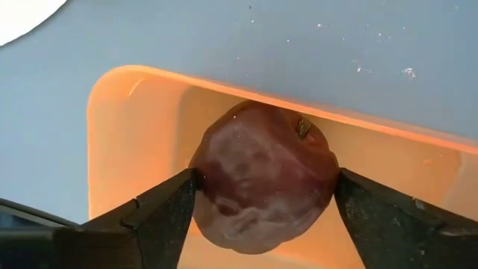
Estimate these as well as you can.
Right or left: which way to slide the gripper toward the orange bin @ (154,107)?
left
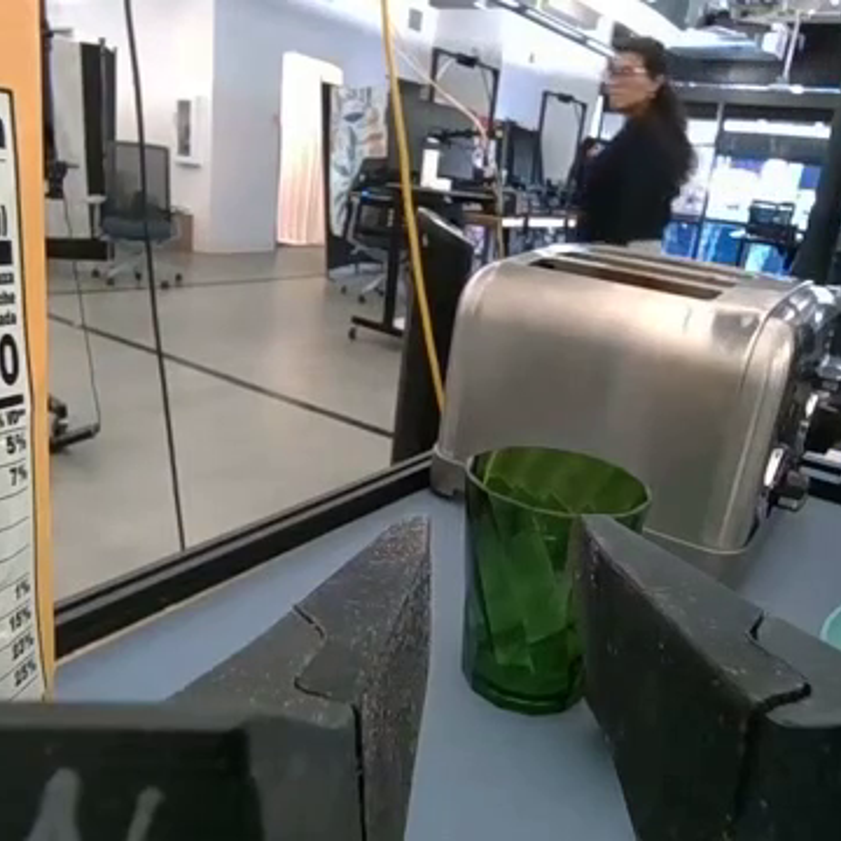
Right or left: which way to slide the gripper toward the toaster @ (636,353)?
right
